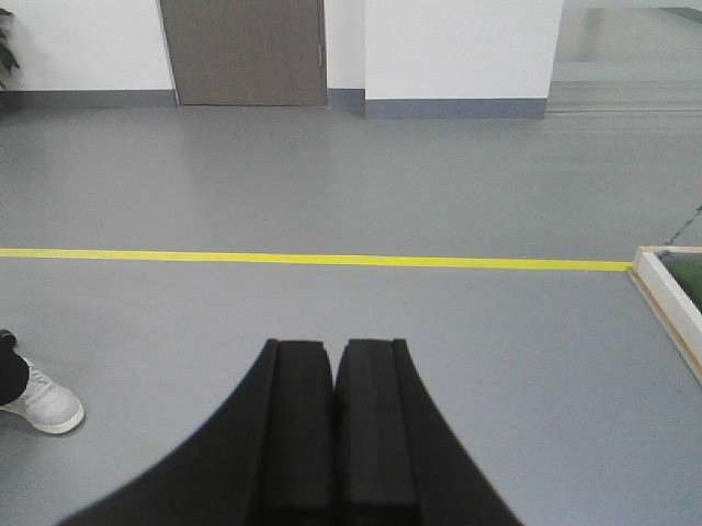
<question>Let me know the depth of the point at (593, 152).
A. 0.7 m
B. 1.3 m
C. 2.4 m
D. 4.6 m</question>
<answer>C. 2.4 m</answer>
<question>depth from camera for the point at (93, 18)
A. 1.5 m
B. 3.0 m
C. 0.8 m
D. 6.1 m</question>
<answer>B. 3.0 m</answer>
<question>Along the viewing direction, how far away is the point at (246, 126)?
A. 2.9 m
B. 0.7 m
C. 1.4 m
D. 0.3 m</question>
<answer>A. 2.9 m</answer>
